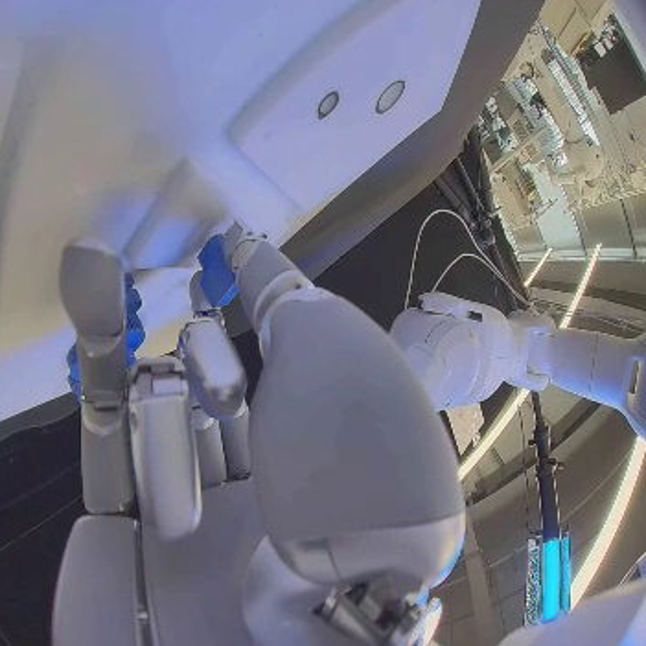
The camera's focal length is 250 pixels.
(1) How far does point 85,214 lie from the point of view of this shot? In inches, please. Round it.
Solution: 2 in.
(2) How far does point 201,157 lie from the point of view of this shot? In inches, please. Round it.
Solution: Estimated at 3 in.
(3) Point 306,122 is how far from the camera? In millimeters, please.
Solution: I'd say 103 mm.
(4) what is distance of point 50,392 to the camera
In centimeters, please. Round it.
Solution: Maybe 12 cm.
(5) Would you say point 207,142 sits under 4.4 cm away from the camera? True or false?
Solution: False
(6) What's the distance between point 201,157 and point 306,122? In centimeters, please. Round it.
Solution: About 5 cm, straight-line.
